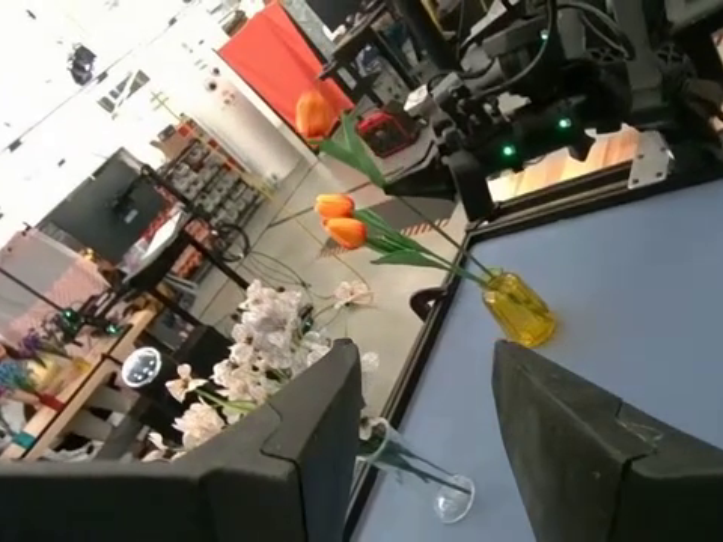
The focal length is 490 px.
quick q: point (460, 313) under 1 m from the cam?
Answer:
Yes.
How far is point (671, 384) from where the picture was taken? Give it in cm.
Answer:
45.3
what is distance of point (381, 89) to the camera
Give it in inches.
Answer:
175.1
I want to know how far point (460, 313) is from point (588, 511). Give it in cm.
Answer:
70.6
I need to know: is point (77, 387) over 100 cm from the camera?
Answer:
Yes.
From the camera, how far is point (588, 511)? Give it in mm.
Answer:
65
